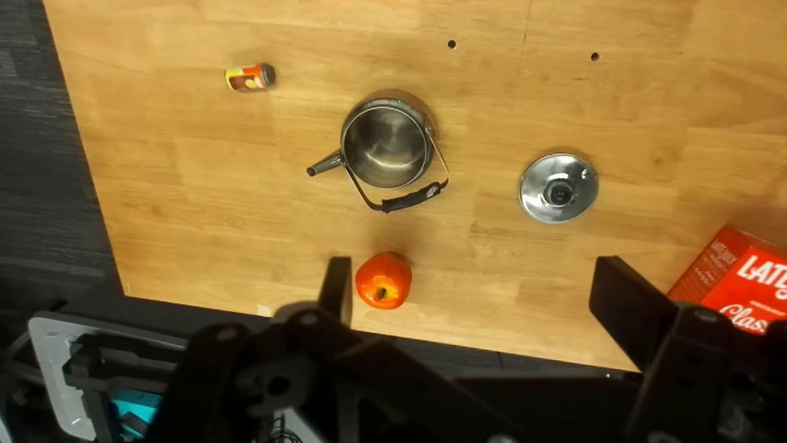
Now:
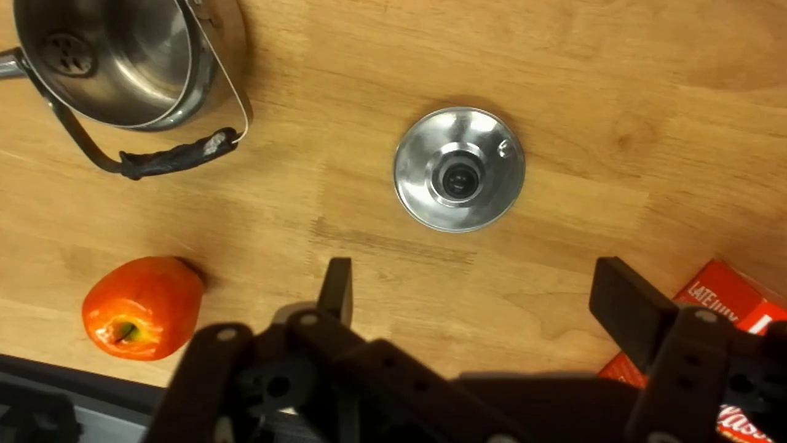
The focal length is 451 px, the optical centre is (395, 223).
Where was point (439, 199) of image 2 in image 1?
[547, 205]
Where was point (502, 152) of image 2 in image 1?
[583, 176]
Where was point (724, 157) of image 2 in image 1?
[722, 164]
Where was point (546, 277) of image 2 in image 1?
[618, 245]
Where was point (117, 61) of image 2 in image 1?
[365, 152]
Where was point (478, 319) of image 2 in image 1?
[575, 274]
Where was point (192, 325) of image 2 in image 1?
[408, 289]
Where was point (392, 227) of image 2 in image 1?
[518, 223]
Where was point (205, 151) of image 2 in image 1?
[427, 195]
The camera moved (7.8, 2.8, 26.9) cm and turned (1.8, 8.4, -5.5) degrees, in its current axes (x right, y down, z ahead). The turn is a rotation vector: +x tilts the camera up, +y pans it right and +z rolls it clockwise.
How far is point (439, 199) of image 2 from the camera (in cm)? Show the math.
Same point in image 1: (547, 205)
Lens distortion: small
With the camera's turn undone = (547, 205) rotated by (-1.8, -8.4, 5.5) degrees = (477, 231)
Shift in x = 477 - 439 = 38 px
Pixels from centre = 477 - 395 = 82 px
Depth = (focal length · move right - pixels from centre · move ahead) / shift = (451 · 7.8 - 82 · 26.9) / 38 = (3517.8 - 2205.8) / 38 = 1312 / 38 = 34.5 cm
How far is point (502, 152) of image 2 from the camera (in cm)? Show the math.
Same point in image 1: (583, 176)
Lens distortion: small
With the camera's turn undone = (583, 176) rotated by (-1.8, -8.4, 5.5) degrees = (512, 206)
Shift in y = 206 - 152 = 54 px
Pixels from centre = 206 - 223 = -17 px
Depth = (focal length · move down - pixels from centre · move ahead) / shift = (451 · 2.8 - (-17) · 26.9) / 54 = (1262.8 - (-457.3)) / 54 = 1720.1 / 54 = 31.9 cm
